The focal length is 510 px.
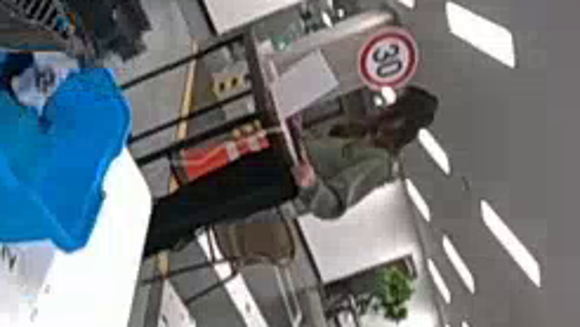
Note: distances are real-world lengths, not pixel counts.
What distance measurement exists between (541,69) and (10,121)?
146.46 inches

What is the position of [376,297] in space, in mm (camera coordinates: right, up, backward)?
(1339, -2118, -7999)

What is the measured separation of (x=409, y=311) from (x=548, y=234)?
3.95 metres

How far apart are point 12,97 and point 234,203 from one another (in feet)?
4.99

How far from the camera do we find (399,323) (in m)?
7.86

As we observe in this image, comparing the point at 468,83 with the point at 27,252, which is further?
the point at 468,83

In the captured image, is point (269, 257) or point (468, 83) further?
point (468, 83)

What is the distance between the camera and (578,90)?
3.29 meters

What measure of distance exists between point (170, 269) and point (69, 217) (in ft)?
8.50

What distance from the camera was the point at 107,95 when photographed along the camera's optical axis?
0.66m

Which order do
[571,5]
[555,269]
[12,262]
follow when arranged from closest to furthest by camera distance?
[12,262] < [571,5] < [555,269]

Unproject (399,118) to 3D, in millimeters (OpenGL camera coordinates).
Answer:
(424, 172, -2045)

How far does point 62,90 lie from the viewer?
63.8 centimetres

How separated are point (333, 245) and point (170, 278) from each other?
5.49m

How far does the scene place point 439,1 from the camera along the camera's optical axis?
4.80m

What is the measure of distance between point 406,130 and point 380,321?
21.133ft

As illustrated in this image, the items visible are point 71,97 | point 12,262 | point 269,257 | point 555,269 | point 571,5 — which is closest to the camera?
point 12,262

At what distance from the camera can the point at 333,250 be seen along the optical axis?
820.5cm

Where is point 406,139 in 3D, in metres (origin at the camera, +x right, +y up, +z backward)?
(0.457, 0.090, -2.066)

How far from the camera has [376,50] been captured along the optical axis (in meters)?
3.76

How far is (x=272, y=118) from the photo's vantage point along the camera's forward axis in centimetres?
181.3

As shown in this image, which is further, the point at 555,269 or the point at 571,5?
the point at 555,269

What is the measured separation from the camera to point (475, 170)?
543.7 centimetres
